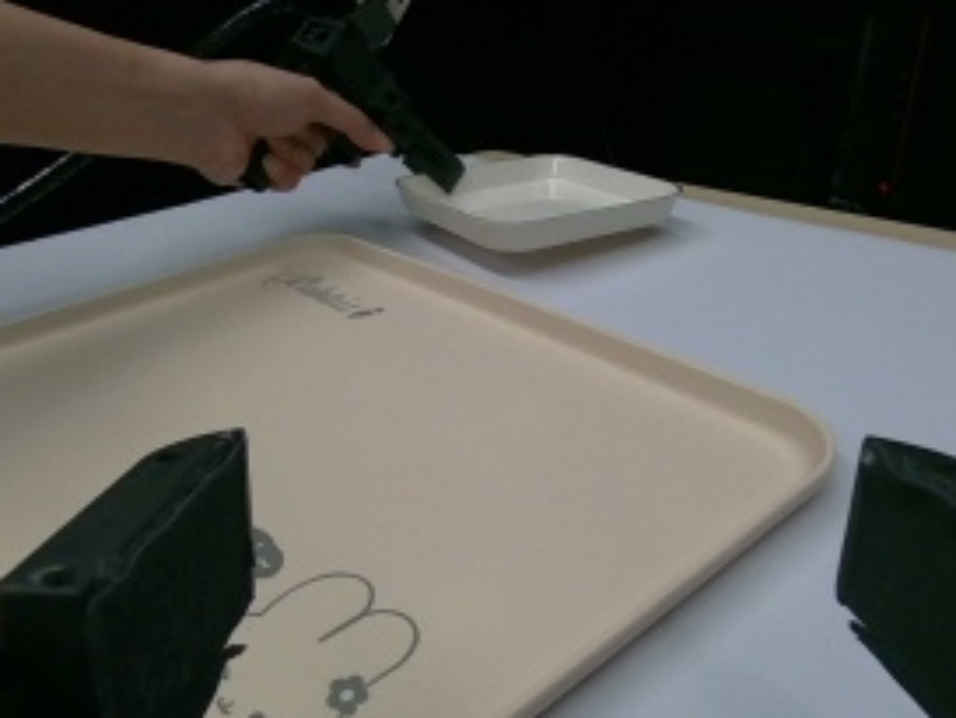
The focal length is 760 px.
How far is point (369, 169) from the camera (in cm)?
70.1
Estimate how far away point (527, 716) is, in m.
0.185
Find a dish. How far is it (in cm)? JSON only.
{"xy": [544, 197], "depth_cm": 56.7}
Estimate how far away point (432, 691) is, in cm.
19.9
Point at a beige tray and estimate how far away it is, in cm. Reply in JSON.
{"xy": [463, 429], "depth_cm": 30.6}
